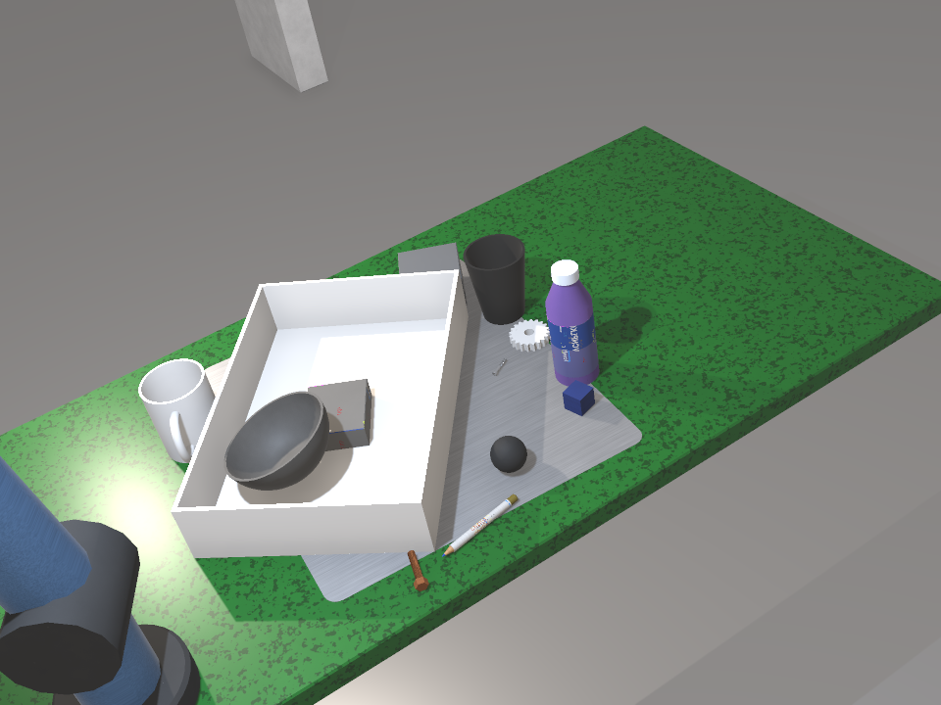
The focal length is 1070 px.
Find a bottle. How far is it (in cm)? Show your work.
Pixel: (571, 326)
Endpoints: (548, 325), (593, 319)
Size in pixels = √((593 − 548)² + (325 − 319)²) = 45 px
Real size ≈ 5.1 cm
Depth = focal length × real size / size in pixels = 1070 × 5.1 / 45 = 121.3 cm
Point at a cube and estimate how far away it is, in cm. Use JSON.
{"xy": [578, 398], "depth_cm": 119.3}
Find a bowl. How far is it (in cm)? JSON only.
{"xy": [279, 443], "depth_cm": 120.8}
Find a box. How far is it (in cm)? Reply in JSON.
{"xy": [346, 412], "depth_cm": 122.5}
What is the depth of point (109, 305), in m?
2.840
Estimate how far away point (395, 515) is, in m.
1.059
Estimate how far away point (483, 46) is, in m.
3.692
